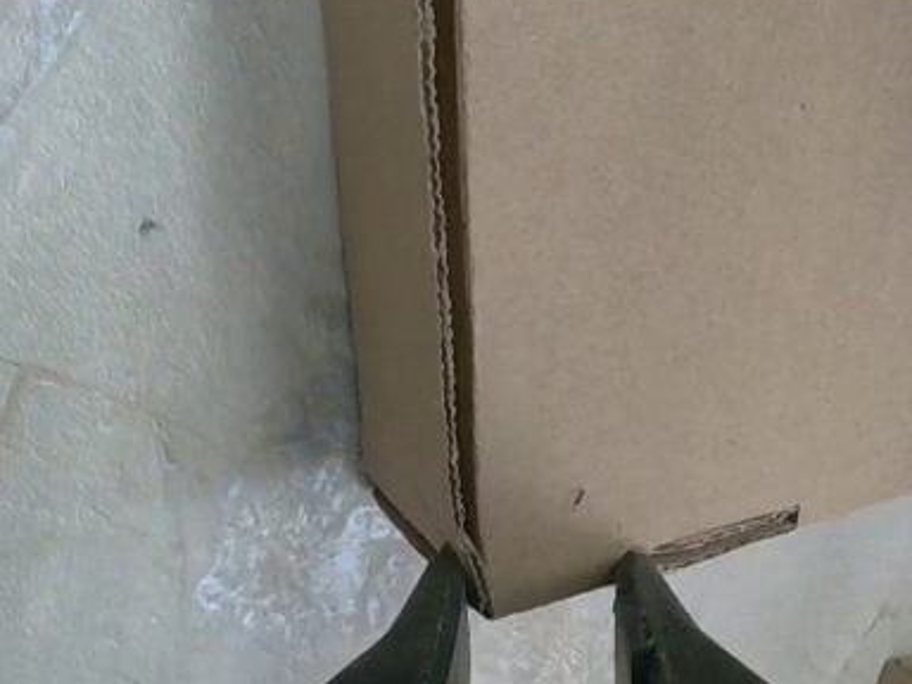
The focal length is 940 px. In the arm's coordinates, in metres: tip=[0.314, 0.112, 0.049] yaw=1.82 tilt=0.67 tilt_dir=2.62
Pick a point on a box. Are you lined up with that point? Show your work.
Box: at (651, 129)
Where the gripper would land if it went straight down: (540, 572)
Error right in the picture ≈ 0.013 m
Error up in the picture ≈ 0.067 m
Picture right, in the arm's axes = (cos(yaw), sin(yaw)) = (cos(1.82), sin(1.82)) = (-0.247, 0.969)
Picture up, in the arm's axes = (-sin(yaw), cos(yaw)) = (-0.969, -0.247)
Move = error right × picture right + error up × picture up = 0.013 × (-0.247, 0.969) + 0.067 × (-0.969, -0.247) = (-0.068, -0.004) m
Target = tip + move = (0.314, 0.112) + (-0.068, -0.004) = (0.246, 0.108) m
Length of the move = √((-0.068)² + (-0.004)²) = 0.068 m
Lined up (within 0.02 m)? 0.068 ≥ 0.02, so no
